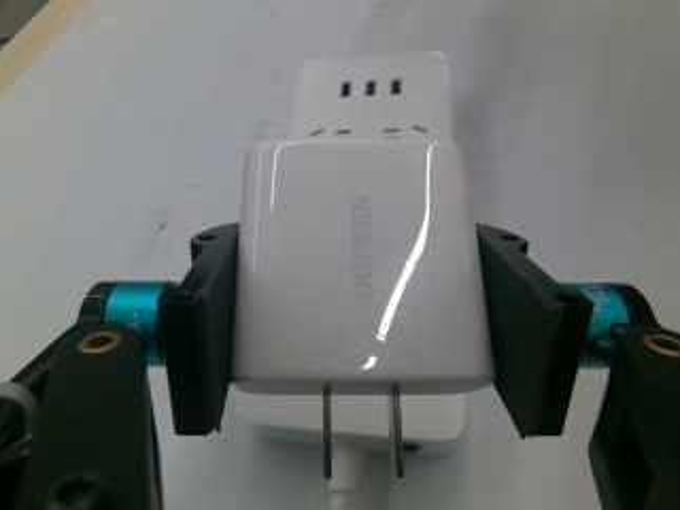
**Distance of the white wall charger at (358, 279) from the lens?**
roughly 9.2 cm

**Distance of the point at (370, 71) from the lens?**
roughly 27.1 cm

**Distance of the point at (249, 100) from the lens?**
roughly 31.5 cm

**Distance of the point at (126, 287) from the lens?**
roughly 8.4 cm

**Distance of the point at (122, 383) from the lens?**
roughly 6.0 cm

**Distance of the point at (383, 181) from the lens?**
roughly 9.9 cm

